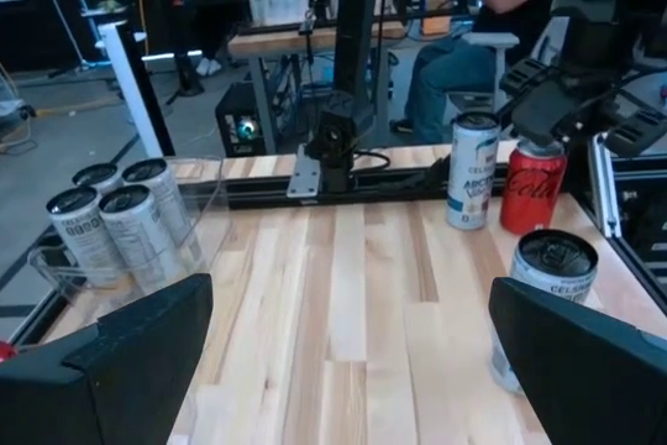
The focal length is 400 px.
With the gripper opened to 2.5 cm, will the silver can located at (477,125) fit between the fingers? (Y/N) N
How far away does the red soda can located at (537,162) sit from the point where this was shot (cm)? 49.3 cm
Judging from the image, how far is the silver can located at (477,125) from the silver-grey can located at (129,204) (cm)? 41.9 cm
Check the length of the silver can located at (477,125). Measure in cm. 16.0 cm
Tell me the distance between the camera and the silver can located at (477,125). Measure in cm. 49.7 cm
